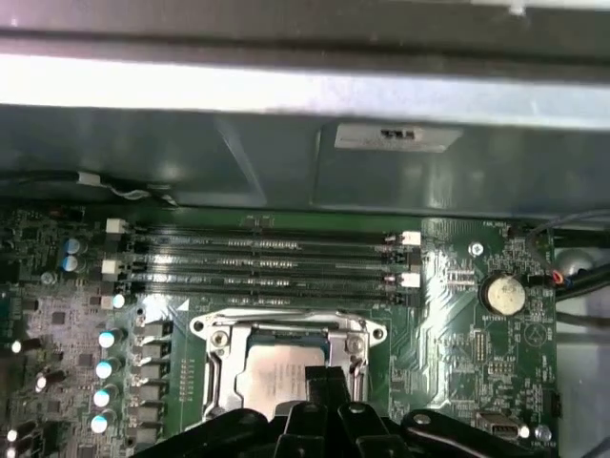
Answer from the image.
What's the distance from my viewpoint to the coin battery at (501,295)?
196 mm.
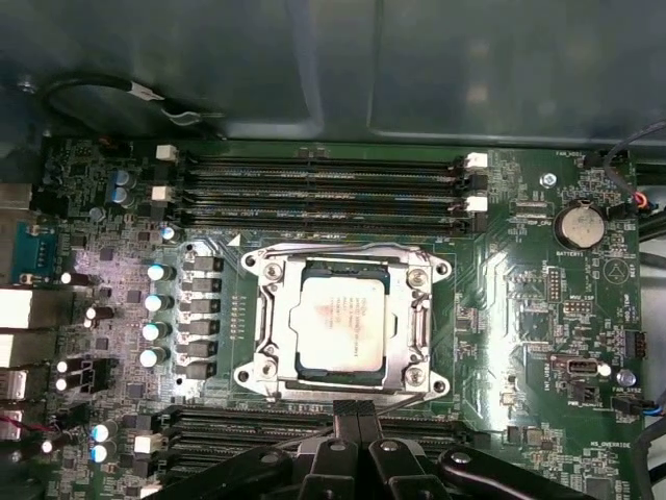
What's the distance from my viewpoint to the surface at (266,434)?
195 mm.
